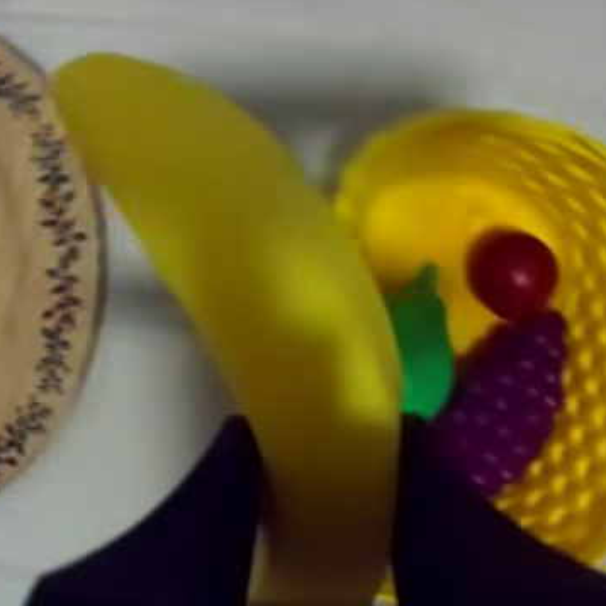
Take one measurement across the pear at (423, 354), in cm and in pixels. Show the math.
Real size ≈ 7.0 cm
Endpoints: (411, 278), (433, 417)
Apparent size = √((433 − 411)² + (417 − 278)²) = 141 px
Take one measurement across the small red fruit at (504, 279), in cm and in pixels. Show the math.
Real size ≈ 4.5 cm
Endpoints: (482, 303), (542, 242)
Apparent size = √((542 − 482)² + (303 − 242)²) = 86 px
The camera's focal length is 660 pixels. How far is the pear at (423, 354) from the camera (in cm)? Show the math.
Depth = focal length × real size ÷ apparent size = 660 × 7.0 ÷ 141 = 32.8 cm
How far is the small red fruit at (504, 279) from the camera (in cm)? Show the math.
Depth = focal length × real size ÷ apparent size = 660 × 4.5 ÷ 86 = 34.5 cm
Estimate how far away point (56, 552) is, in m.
0.348
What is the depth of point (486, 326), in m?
0.360
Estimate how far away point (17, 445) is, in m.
0.331
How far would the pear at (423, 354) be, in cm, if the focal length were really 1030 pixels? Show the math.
Depth = focal length × real size ÷ apparent size = 1030 × 7.0 ÷ 141 = 51.1 cm
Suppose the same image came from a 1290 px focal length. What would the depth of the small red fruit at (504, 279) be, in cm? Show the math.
Depth = focal length × real size ÷ apparent size = 1290 × 4.5 ÷ 86 = 67.5 cm
